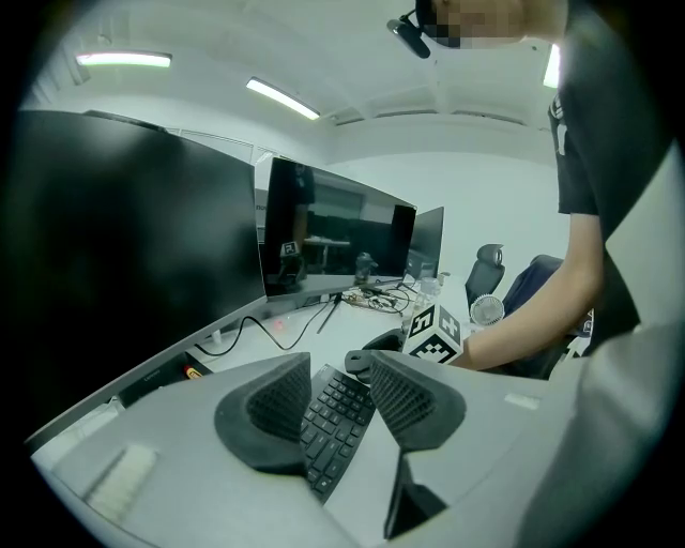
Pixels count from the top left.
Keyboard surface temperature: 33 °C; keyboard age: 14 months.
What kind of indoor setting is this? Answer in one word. Office
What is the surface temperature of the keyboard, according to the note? 33 °C
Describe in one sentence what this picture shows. A wide-angle view past two dark gripper jaws shows a desk with a black keyboard and several monitors, while a person in a dark short-sleeved top reaches in from the right.
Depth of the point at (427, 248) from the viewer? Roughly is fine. 28 inches
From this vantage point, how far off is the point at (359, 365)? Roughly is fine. 12 inches
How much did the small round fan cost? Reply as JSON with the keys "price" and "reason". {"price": null, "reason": "The photo does not show what the fan cost."}
